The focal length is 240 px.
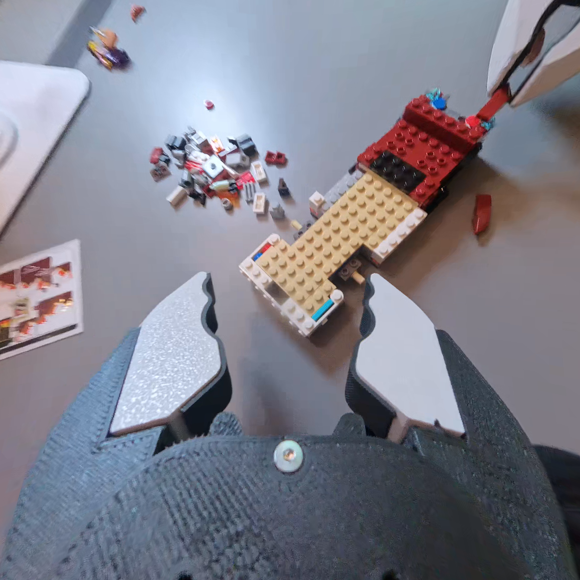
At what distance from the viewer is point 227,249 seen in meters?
0.188

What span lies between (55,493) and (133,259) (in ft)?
0.598

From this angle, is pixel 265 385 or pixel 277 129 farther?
pixel 277 129

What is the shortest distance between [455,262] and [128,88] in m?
0.345

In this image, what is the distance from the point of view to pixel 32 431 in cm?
17.4

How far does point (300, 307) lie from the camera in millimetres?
149

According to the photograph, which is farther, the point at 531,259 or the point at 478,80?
the point at 478,80

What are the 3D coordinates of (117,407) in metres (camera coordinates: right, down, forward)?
(-0.044, 0.030, 0.062)

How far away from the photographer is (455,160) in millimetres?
149

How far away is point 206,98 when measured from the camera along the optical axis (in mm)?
230

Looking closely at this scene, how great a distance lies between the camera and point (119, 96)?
24.8 cm

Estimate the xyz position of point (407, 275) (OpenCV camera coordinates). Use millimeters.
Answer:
(79, -10, 163)

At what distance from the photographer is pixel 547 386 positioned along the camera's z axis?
137 mm

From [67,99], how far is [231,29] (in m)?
0.185

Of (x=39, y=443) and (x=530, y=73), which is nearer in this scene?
(x=530, y=73)

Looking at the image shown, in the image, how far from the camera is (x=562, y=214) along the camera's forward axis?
0.515 ft

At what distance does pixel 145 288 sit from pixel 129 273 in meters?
0.021
